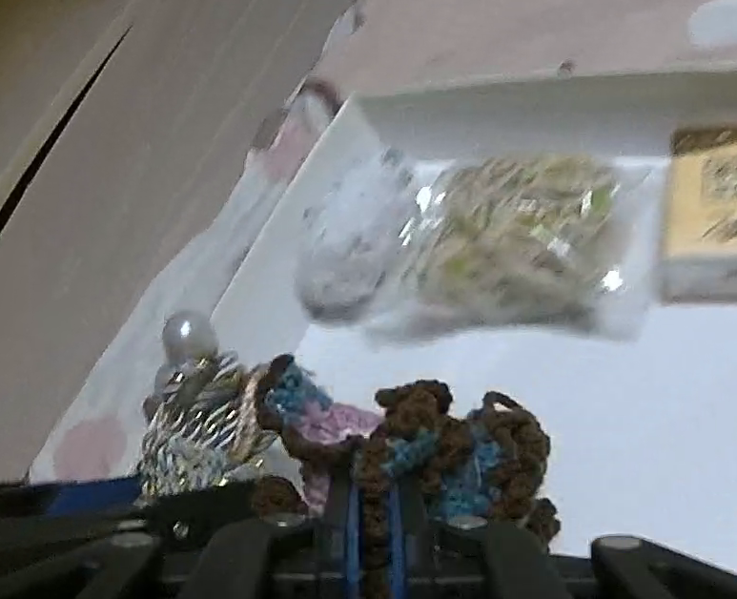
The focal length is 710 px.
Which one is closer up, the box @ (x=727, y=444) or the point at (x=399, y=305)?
Pretty sure it's the box @ (x=727, y=444).
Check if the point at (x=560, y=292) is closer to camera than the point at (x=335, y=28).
yes
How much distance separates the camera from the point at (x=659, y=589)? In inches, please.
Depth: 2.8in.
